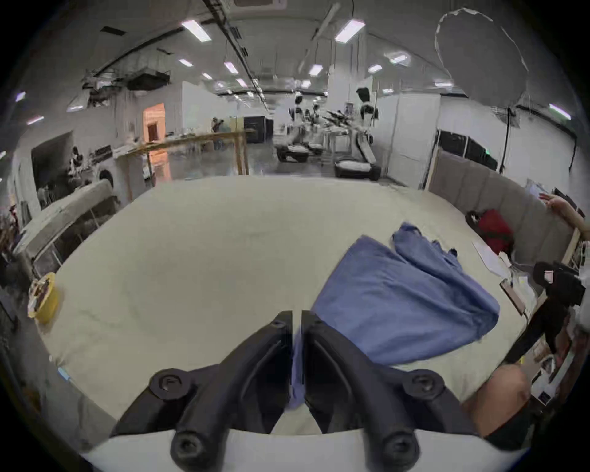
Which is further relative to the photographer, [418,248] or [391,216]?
[391,216]

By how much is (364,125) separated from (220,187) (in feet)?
7.07

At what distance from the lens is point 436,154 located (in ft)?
3.05

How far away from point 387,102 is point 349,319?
411.7 centimetres

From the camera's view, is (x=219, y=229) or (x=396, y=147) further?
(x=396, y=147)

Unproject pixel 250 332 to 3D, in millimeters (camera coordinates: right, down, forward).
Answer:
(-70, 151, 243)

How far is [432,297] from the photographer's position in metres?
0.28

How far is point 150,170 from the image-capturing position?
193.9 centimetres

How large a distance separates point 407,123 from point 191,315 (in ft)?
11.88

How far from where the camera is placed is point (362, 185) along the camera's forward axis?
0.96m

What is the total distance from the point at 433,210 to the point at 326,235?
0.71 m

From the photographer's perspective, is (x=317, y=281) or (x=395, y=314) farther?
(x=317, y=281)

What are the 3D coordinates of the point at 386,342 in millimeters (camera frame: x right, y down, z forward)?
(144, 168, 219)

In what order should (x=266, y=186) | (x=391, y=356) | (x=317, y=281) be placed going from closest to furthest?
(x=391, y=356) < (x=317, y=281) < (x=266, y=186)

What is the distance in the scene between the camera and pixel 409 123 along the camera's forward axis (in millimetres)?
2172

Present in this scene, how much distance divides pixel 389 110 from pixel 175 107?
6763 mm

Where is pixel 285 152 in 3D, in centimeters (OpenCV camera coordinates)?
(-19.9, -174.9, 338.8)

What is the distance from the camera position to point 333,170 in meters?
3.23

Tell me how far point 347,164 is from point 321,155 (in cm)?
247.7

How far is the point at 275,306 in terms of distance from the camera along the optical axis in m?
0.29

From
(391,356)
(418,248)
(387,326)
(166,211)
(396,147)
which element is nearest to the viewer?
(391,356)

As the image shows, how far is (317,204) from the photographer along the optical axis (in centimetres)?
66.8

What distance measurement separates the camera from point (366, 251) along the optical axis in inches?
16.44
